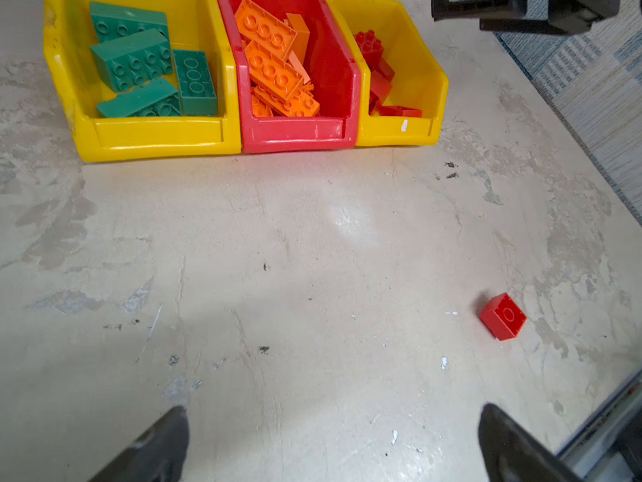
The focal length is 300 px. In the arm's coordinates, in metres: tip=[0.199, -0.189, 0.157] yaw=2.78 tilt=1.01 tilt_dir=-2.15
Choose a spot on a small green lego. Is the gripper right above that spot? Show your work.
Small green lego: at (116, 20)
Where the gripper would land: (266, 422)
Offset right in the picture ≈ -0.177 m
Offset up in the picture ≈ 0.314 m
Picture right, in the arm's axes = (cos(yaw), sin(yaw)) = (cos(2.78), sin(2.78)) = (-0.935, 0.354)
Picture up, in the arm's axes = (-sin(yaw), cos(yaw)) = (-0.354, -0.935)
Move = offset right * picture right + offset up * picture up = -0.177 * (-0.935, 0.354) + 0.314 * (-0.354, -0.935) = (0.054, -0.356) m
New position = tip + move = (0.199, -0.189) + (0.054, -0.356) = (0.253, -0.545) m
Distance to move = sqrt(0.054^2 + (-0.356)^2) = 0.360 m
Lined up (within 0.02 m)? 0.360 >= 0.02, so no
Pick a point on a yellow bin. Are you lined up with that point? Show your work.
Yellow bin: at (110, 140)
Where the gripper would land: (266, 422)
Offset right in the picture ≈ -0.141 m
Offset up in the picture ≈ 0.177 m
Picture right, in the arm's axes = (cos(yaw), sin(yaw)) = (cos(2.78), sin(2.78)) = (-0.935, 0.354)
Picture up, in the arm's axes = (-sin(yaw), cos(yaw)) = (-0.354, -0.935)
Move = offset right * picture right + offset up * picture up = -0.141 * (-0.935, 0.354) + 0.177 * (-0.354, -0.935) = (0.069, -0.215) m
New position = tip + move = (0.199, -0.189) + (0.069, -0.215) = (0.268, -0.404) m
Distance to move = sqrt(0.069^2 + (-0.215)^2) = 0.226 m
Lined up (within 0.02 m)? 0.226 >= 0.02, so no
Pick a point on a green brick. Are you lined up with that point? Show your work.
Green brick: at (198, 94)
Where the gripper would land: (266, 422)
Offset right in the picture ≈ -0.095 m
Offset up in the picture ≈ 0.259 m
Picture right, in the arm's axes = (cos(yaw), sin(yaw)) = (cos(2.78), sin(2.78)) = (-0.935, 0.354)
Picture up, in the arm's axes = (-sin(yaw), cos(yaw)) = (-0.354, -0.935)
Move = offset right * picture right + offset up * picture up = -0.095 * (-0.935, 0.354) + 0.259 * (-0.354, -0.935) = (-0.003, -0.276) m
New position = tip + move = (0.199, -0.189) + (-0.003, -0.276) = (0.196, -0.465) m
Distance to move = sqrt((-0.003)^2 + (-0.276)^2) = 0.276 m
Lined up (within 0.02 m)? 0.276 >= 0.02, so no
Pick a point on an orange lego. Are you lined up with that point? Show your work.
Orange lego: at (259, 26)
Where the gripper would land: (266, 422)
Offset right in the picture ≈ -0.048 m
Offset up in the picture ≈ 0.334 m
Picture right, in the arm's axes = (cos(yaw), sin(yaw)) = (cos(2.78), sin(2.78)) = (-0.935, 0.354)
Picture up, in the arm's axes = (-sin(yaw), cos(yaw)) = (-0.354, -0.935)
Move = offset right * picture right + offset up * picture up = -0.048 * (-0.935, 0.354) + 0.334 * (-0.354, -0.935) = (-0.073, -0.329) m
New position = tip + move = (0.199, -0.189) + (-0.073, -0.329) = (0.126, -0.518) m
Distance to move = sqrt((-0.073)^2 + (-0.329)^2) = 0.337 m
Lined up (within 0.02 m)? 0.337 >= 0.02, so no
